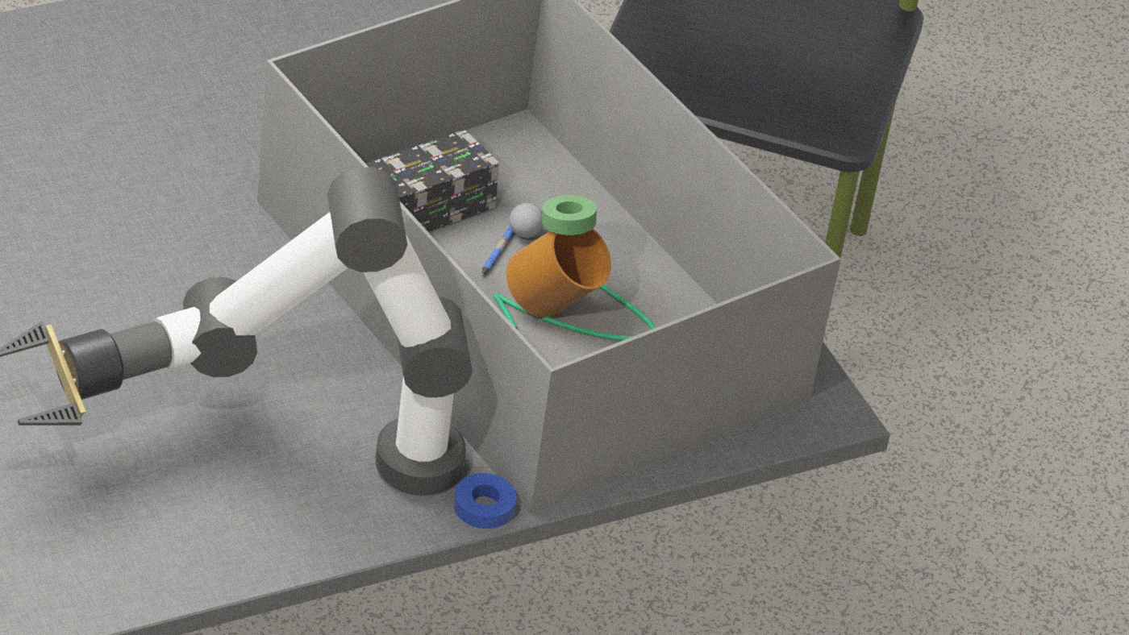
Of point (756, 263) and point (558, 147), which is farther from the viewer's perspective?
point (558, 147)

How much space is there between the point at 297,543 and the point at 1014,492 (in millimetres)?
1722

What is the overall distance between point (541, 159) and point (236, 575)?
0.817 m

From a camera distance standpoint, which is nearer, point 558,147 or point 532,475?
point 532,475

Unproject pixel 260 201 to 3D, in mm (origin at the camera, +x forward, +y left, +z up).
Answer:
(4298, 370, 142)

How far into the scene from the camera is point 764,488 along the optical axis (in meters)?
5.261

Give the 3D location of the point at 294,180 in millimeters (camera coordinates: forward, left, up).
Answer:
(4201, 321, 163)

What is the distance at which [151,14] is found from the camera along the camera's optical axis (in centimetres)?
455.4

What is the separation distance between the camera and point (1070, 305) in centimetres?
564.6

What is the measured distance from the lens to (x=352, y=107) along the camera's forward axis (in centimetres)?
429.4

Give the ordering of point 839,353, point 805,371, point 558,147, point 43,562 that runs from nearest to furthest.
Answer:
point 43,562 < point 805,371 < point 558,147 < point 839,353

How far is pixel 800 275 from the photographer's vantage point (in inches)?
156.84

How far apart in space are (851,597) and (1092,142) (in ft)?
3.928

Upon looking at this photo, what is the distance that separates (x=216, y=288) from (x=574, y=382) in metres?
0.418

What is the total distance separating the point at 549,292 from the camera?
414.0 centimetres

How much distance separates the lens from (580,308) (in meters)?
4.225

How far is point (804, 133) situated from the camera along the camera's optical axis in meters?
5.157
